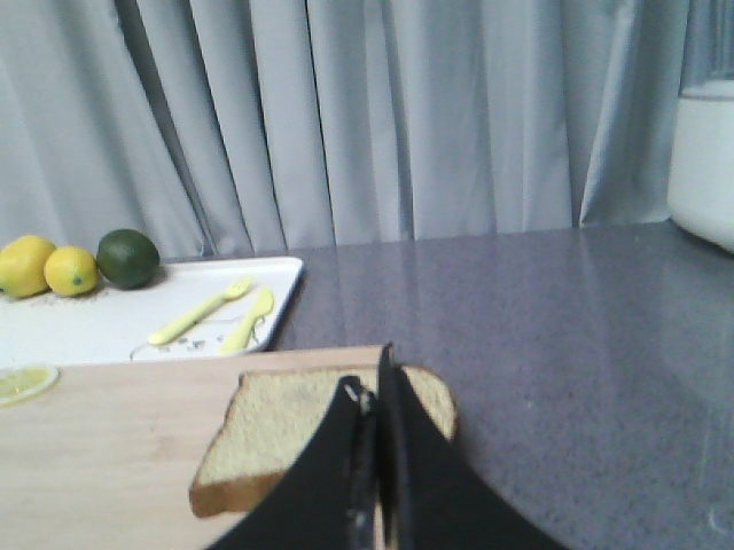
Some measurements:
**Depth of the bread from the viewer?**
34.9 centimetres

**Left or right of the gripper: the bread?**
left

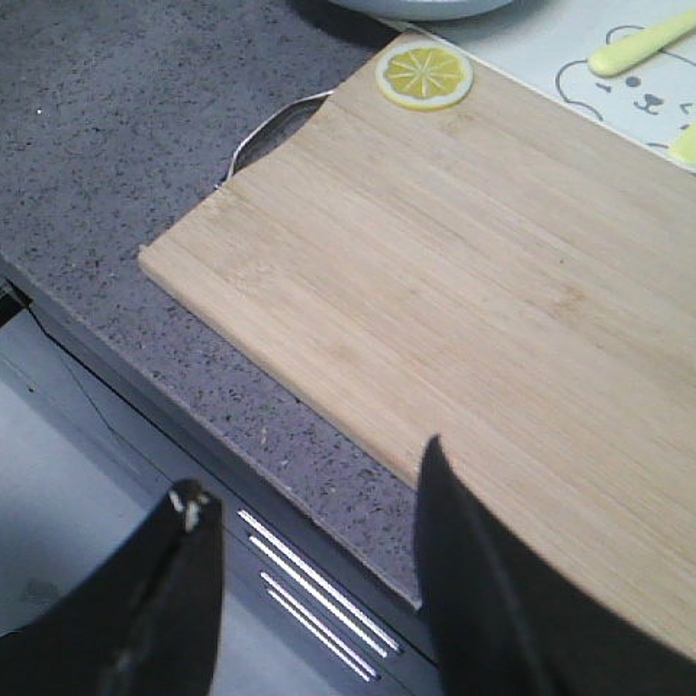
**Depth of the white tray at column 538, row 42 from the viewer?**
47.1 centimetres

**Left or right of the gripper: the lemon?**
right

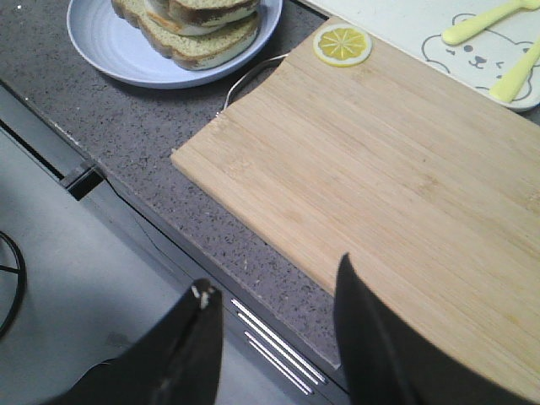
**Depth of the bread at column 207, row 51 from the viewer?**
41.8 centimetres

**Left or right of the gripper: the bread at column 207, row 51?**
left

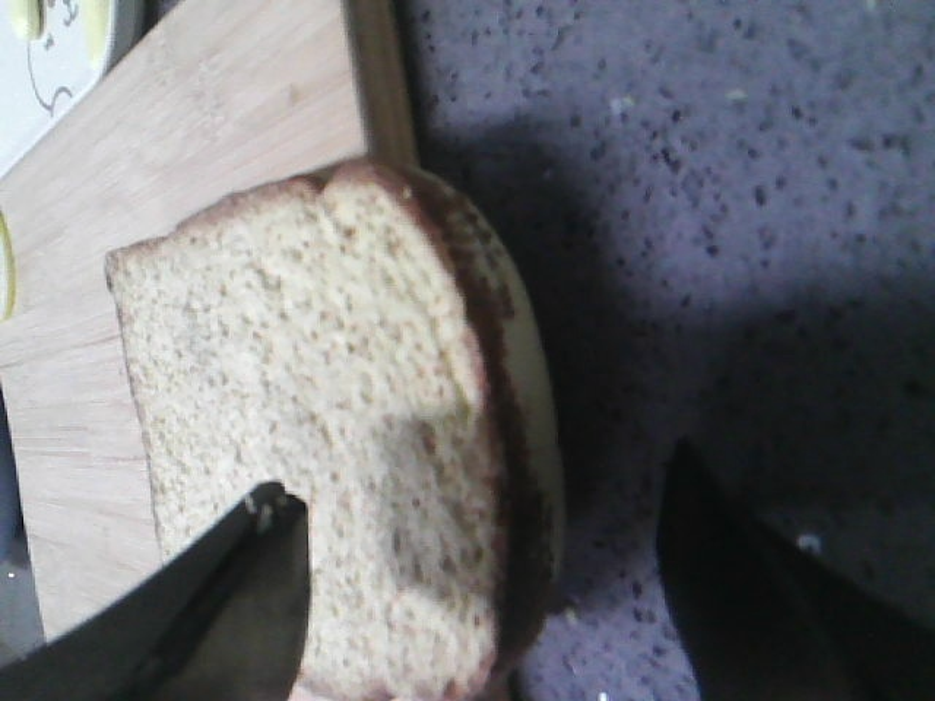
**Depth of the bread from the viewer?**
14.3 centimetres

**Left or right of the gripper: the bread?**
left

